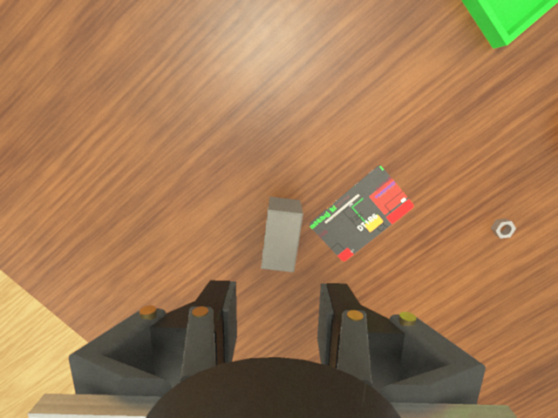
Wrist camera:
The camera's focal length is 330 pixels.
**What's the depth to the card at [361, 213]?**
about 12.2 in

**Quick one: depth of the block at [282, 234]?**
about 10.7 in

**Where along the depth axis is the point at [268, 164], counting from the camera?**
about 11.6 in

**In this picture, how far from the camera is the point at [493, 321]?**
about 13.7 in

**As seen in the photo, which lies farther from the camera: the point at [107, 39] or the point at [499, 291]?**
the point at [499, 291]

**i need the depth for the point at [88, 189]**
about 11.9 in

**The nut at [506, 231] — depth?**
about 12.3 in

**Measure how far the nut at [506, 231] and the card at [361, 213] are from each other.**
about 5.5 in

